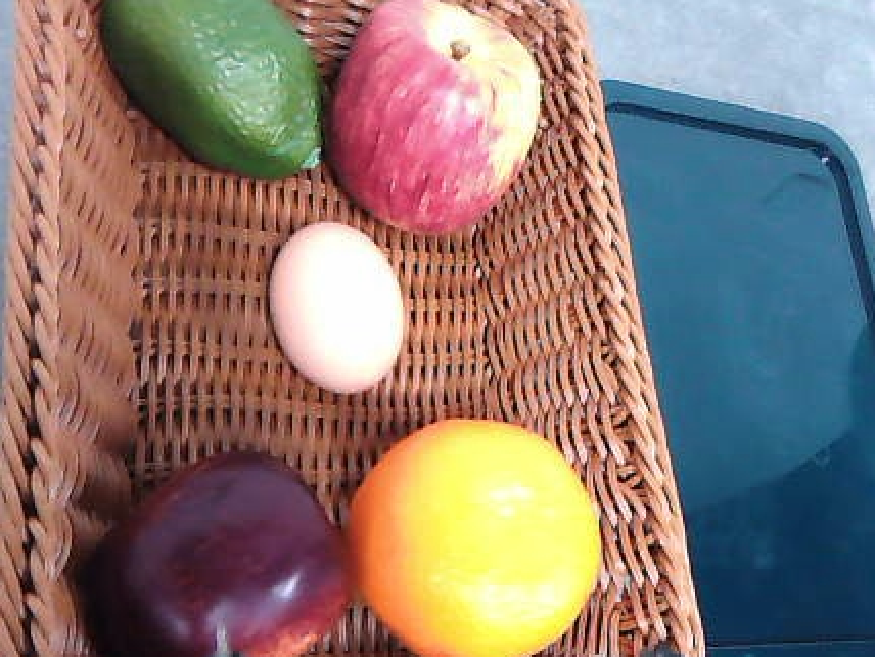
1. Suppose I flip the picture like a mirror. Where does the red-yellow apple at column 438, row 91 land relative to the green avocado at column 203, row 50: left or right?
Left.
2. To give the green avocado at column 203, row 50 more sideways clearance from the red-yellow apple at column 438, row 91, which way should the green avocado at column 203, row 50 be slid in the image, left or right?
Left.
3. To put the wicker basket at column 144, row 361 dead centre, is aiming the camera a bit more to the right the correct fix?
No.
